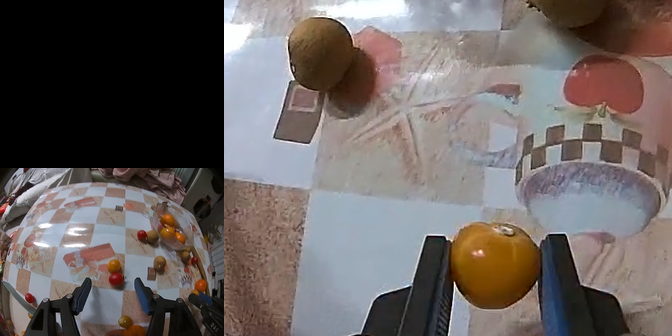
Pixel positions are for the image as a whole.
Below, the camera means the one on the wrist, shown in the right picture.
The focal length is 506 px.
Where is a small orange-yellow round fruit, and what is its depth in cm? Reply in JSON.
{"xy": [495, 265], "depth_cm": 10.8}
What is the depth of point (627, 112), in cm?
16.1
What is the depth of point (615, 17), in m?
0.172
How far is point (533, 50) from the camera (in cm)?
17.5
